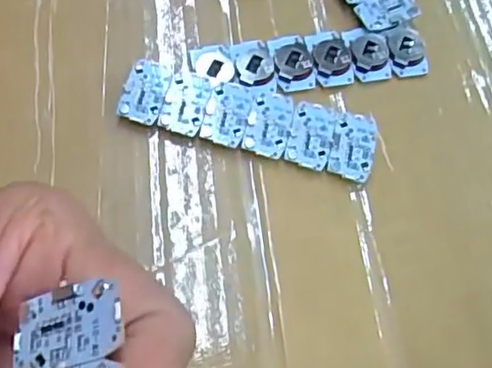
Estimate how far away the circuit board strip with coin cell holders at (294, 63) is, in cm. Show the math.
Edge pixels: (192, 71), (424, 44)
Actual size ≈ 10.5 cm
Size in pixels = √((424 − 192)² + (71 − 44)²) = 234 px
Focal length ≈ 600 px
Depth = focal length × actual size / size in pixels = 600 × 10.5 / 234 = 26.9 cm
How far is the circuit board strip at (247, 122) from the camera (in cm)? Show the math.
Edge pixels: (123, 85), (375, 154)
Actual size ≈ 11.0 cm
Size in pixels = √((375 − 123)² + (154 − 85)²) = 261 px
Depth = focal length × actual size / size in pixels = 600 × 11.0 / 261 = 25.3 cm
